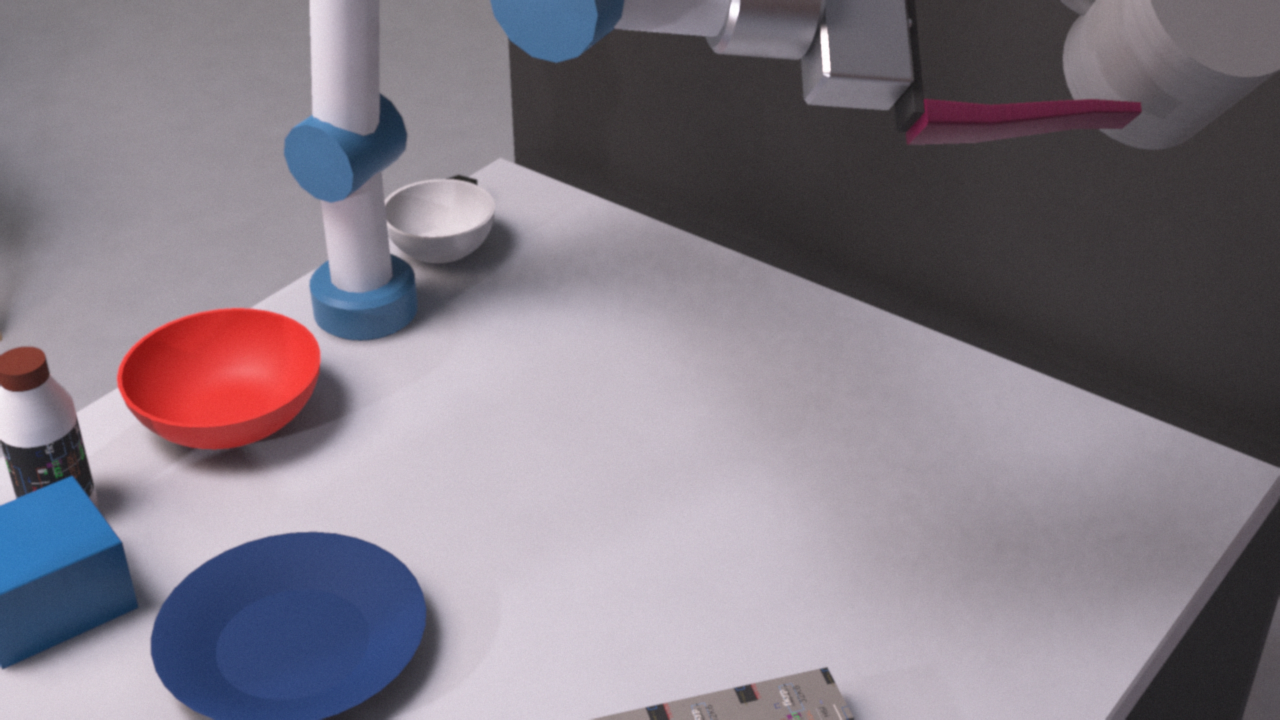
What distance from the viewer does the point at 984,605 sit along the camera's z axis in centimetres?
104.9

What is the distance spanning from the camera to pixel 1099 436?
3.877ft

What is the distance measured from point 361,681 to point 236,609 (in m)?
0.108

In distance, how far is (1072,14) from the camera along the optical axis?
3.681 feet

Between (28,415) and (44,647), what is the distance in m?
0.143

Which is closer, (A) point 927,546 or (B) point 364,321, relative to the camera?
(A) point 927,546

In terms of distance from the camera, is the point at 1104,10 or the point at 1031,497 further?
the point at 1031,497

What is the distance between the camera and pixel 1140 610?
1045 mm

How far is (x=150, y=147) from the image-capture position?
313.4cm

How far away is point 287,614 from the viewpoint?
1.038m

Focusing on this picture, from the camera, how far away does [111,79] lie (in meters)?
3.353

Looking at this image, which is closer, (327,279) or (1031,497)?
(1031,497)

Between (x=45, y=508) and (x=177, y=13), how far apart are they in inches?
108.38

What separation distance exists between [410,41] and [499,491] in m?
2.491

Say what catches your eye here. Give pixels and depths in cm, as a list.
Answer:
- plate (288, 628): 102.9 cm

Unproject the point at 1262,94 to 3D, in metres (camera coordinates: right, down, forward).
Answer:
(0.389, -0.166, 1.068)

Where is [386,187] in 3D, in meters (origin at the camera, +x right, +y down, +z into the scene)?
(-0.447, -0.304, 3.017)

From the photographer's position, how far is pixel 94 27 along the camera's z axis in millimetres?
3541
